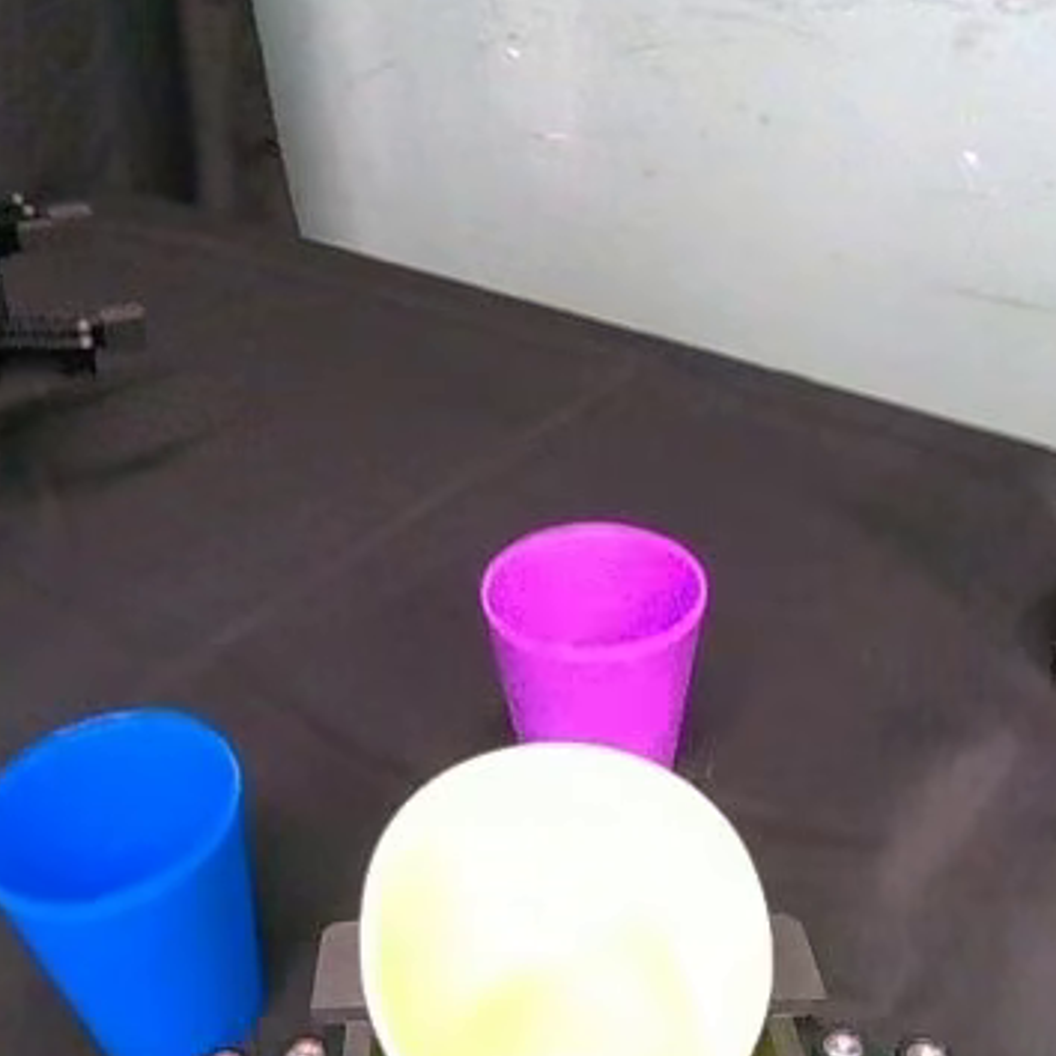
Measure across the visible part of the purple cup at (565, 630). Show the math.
True size ≈ 6.2 cm
Edges: (488, 617), (694, 653)
Size in pixels = √((694 - 488)² + (653 - 617)²) = 209 px
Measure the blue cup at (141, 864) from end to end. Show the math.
True size ≈ 9.3 cm
Edges: (47, 738), (255, 1018)
Size in pixels = √((255 - 47)² + (1018 - 738)²) = 349 px
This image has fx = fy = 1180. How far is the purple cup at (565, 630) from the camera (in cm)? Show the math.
Depth = focal length · true size / size in pixels = 1180 · 6.2 / 209 = 35.0 cm
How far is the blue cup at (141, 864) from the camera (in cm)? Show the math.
Depth = focal length · true size / size in pixels = 1180 · 9.3 / 349 = 31.4 cm
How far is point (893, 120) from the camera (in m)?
0.78
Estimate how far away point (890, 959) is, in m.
0.32
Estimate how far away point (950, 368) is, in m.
0.83
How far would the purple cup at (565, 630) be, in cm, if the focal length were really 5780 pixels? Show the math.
Depth = focal length · true size / size in pixels = 5780 · 6.2 / 209 = 171.5 cm
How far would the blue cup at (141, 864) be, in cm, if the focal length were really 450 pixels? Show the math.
Depth = focal length · true size / size in pixels = 450 · 9.3 / 349 = 12.0 cm
